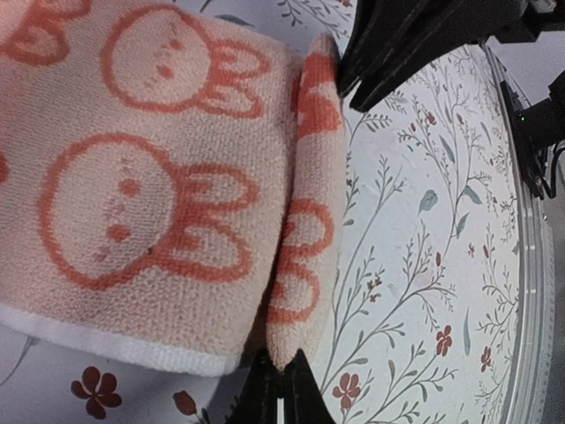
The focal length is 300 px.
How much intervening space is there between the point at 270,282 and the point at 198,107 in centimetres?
6.3

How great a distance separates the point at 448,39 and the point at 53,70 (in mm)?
135

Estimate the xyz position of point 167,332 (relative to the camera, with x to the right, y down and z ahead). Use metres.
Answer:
(-0.028, 0.031, 0.066)

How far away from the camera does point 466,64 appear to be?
296 mm

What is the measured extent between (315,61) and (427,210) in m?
0.11

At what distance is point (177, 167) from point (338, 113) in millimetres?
57

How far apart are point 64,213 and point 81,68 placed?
5.1 centimetres

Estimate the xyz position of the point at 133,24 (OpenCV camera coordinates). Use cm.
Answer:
(-5.6, -7.0, 9.1)

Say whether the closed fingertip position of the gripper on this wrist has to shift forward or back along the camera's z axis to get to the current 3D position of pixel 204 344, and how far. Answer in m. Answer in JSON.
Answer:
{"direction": "back", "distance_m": 0.025}

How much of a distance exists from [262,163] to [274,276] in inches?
1.41

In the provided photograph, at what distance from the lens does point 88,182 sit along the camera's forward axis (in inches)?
2.97

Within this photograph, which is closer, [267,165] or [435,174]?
[267,165]

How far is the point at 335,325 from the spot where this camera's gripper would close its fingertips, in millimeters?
31

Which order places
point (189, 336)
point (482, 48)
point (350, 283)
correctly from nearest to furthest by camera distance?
point (189, 336) → point (350, 283) → point (482, 48)

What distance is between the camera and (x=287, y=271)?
8.6cm

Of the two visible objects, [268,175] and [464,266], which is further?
[464,266]

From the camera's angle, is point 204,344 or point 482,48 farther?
point 482,48

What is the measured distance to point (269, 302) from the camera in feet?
0.28

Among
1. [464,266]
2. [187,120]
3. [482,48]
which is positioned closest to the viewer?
[187,120]

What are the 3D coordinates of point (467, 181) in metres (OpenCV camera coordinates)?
(0.144, -0.020, 0.200)

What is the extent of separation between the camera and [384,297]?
130 mm

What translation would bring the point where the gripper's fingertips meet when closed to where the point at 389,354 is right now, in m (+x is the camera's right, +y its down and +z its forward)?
(0.051, 0.017, 0.030)

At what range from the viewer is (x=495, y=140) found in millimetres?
262

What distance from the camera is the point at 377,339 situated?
0.12m

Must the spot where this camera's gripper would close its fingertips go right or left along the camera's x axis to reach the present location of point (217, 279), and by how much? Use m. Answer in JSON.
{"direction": "left", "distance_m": 0.017}

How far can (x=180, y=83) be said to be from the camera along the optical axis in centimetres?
9.7

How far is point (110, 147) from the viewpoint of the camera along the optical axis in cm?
8.1
